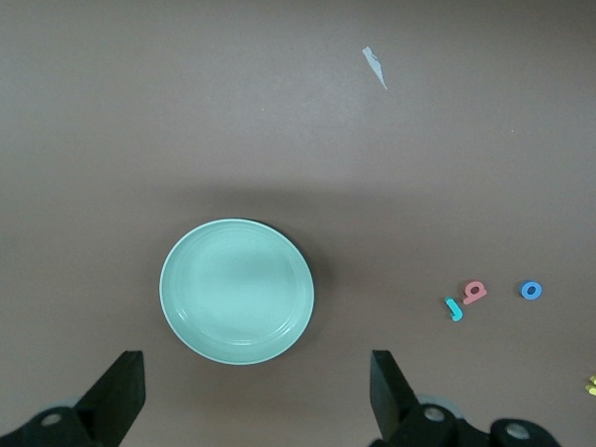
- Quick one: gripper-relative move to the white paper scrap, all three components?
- Move 4.6 inches right, 8.6 inches up and 12.3 inches forward.
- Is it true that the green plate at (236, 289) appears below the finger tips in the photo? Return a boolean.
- False.
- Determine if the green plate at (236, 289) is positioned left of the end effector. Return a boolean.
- True
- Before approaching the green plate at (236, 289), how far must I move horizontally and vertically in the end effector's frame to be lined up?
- In the gripper's frame, pointing the fingers straight at the green plate at (236, 289) calls for a shift of 2.0 inches left and 2.7 inches down.
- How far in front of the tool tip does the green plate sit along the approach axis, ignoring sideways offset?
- Approximately 13.4 inches.
